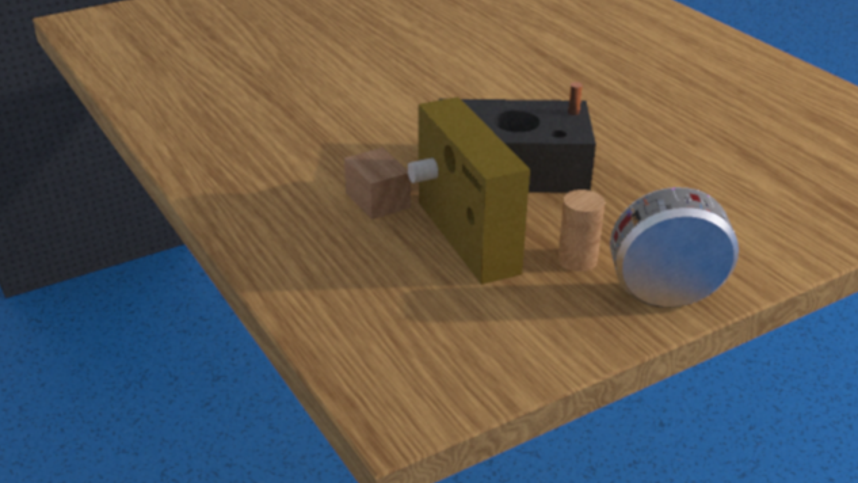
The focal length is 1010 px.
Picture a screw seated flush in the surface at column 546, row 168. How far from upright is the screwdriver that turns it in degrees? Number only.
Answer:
90
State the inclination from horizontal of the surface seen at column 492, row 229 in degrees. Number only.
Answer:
90
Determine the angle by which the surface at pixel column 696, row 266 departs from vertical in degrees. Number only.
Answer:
0
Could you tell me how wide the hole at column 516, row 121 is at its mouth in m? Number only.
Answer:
0.040
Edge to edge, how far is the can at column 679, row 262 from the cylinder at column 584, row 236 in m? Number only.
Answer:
0.020
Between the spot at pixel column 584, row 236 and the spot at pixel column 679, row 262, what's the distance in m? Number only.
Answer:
0.077
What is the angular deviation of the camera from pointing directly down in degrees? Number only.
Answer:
56
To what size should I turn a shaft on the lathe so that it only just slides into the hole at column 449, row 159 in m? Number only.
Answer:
0.022
